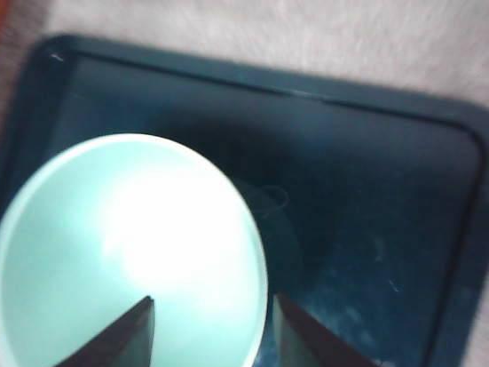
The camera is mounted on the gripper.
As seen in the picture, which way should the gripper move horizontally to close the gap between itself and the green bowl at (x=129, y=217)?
left
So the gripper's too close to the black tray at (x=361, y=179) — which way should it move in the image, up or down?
down
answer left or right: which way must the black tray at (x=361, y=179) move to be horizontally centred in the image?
left
